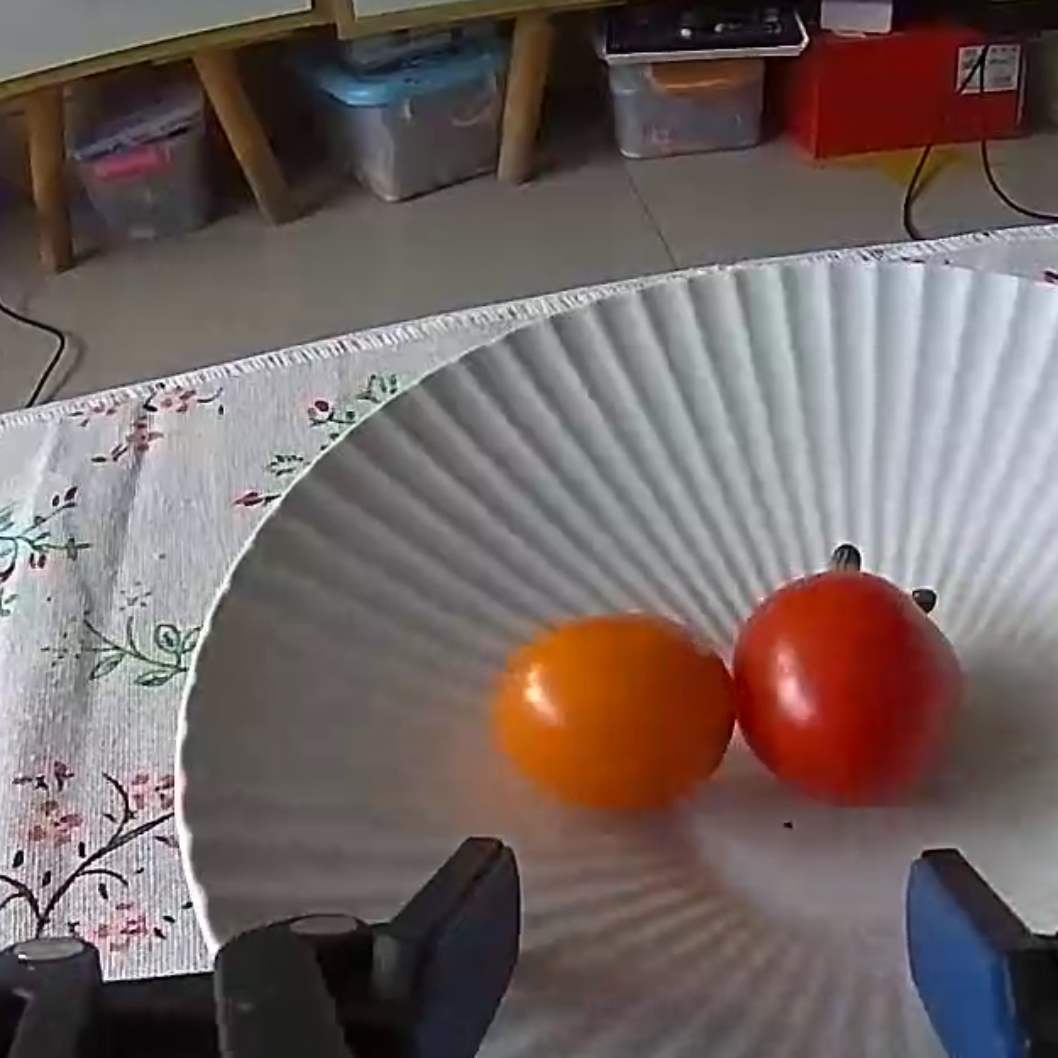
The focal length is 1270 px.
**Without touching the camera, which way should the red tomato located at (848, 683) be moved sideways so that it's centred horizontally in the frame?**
Left

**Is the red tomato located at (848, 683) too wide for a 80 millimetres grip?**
Nope

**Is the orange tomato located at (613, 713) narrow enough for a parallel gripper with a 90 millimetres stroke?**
Yep

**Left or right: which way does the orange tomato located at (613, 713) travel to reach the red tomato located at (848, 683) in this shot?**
Right

